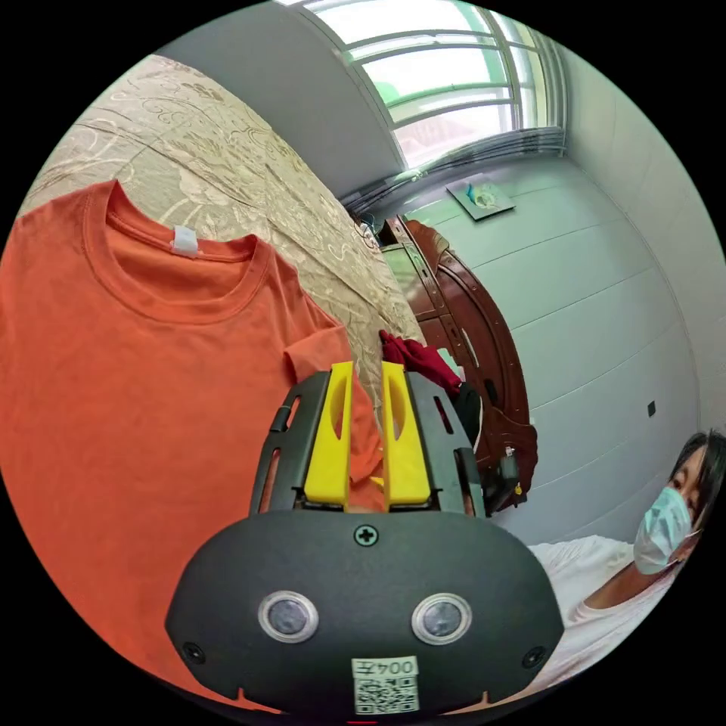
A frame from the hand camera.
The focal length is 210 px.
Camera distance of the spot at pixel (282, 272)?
Depth: 12 inches.
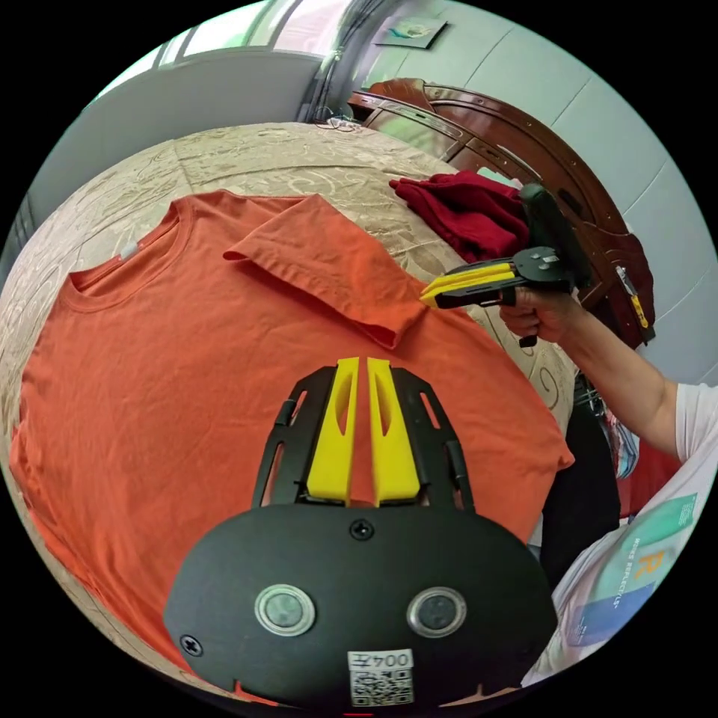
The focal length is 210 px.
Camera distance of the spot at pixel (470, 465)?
Depth: 9 inches.
